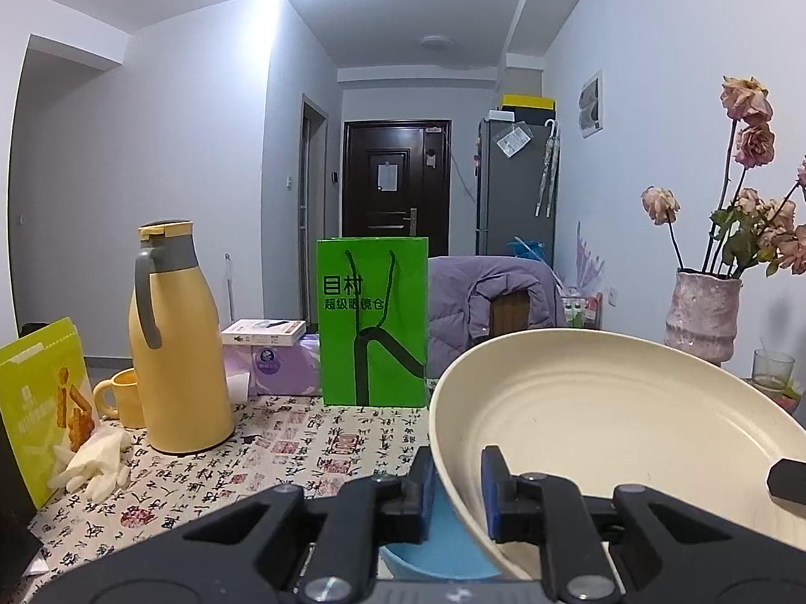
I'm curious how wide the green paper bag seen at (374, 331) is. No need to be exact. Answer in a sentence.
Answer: The green paper bag seen at (374, 331) has a width of 18 cm.
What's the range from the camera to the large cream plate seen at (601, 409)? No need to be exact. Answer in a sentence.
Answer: The camera is separated from the large cream plate seen at (601, 409) by 23 cm.
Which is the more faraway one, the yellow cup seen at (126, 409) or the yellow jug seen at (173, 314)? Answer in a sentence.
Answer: Ranking the yellow cup seen at (126, 409) and the yellow jug seen at (173, 314) by depth, the farther comes out as the yellow cup.
